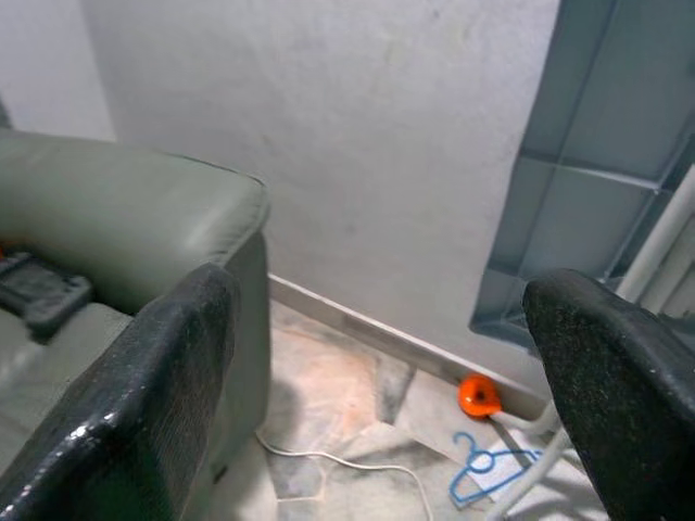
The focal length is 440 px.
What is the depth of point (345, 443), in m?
0.924
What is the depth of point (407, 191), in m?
0.856
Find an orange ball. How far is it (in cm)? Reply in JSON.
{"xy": [478, 395], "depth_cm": 98.4}
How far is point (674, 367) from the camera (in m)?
0.061
